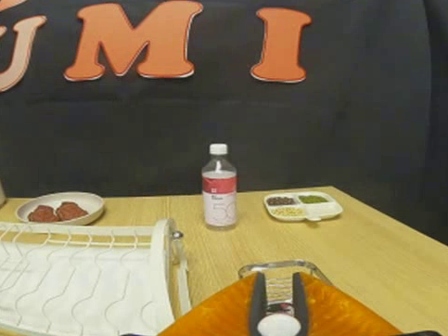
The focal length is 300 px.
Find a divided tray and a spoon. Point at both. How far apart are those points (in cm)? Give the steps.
Divided tray: pixel (302, 206), depth ≈ 64.2 cm
Spoon: pixel (279, 329), depth ≈ 9.0 cm
Difference across the image ≈ 7.6 cm
Depth difference = 64.2 − 9.0 = 55.2 cm
Total distance = √(difference across the image² + depth difference²) = √(7.6² + 55.2²) = 55.7 cm
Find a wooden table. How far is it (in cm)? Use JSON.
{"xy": [409, 261], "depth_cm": 42.7}
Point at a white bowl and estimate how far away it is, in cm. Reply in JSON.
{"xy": [59, 208], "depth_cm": 55.5}
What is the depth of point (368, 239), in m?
0.518
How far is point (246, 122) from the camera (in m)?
0.782
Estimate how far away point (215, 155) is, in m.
0.524
